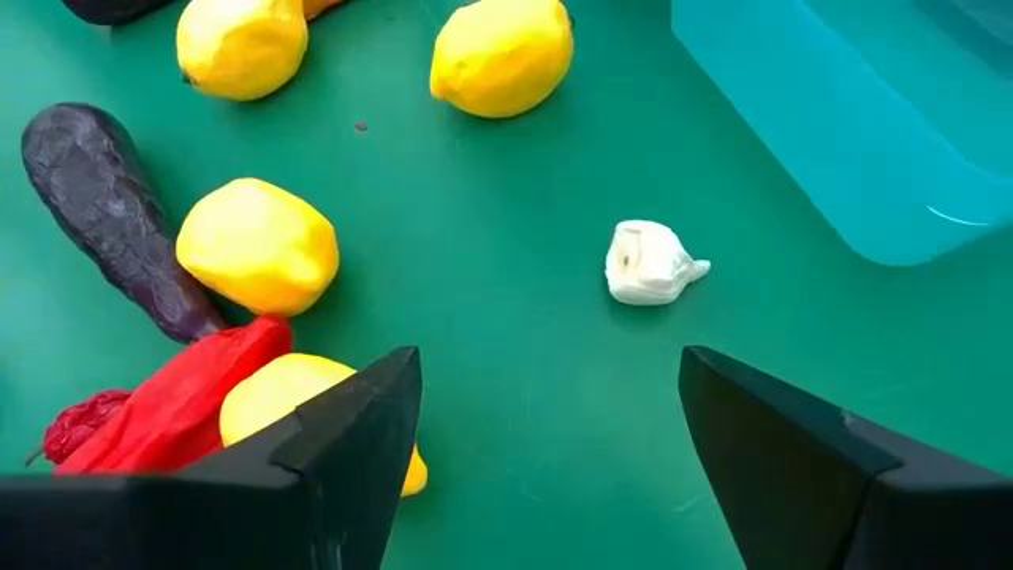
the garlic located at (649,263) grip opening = 4 cm
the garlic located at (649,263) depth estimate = 20 cm
